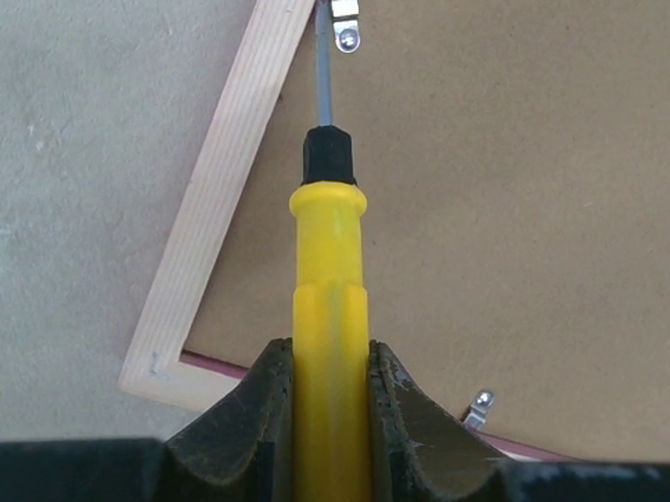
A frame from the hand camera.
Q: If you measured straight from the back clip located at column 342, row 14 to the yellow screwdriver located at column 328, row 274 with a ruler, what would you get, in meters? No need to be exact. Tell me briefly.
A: 0.10 metres or so.
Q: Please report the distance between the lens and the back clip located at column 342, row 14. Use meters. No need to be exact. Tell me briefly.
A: That's 0.19 metres.
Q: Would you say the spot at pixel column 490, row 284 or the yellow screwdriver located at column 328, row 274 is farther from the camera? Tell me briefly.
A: It would be the spot at pixel column 490, row 284.
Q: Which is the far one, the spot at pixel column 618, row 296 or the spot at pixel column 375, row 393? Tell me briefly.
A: Farther: the spot at pixel column 618, row 296
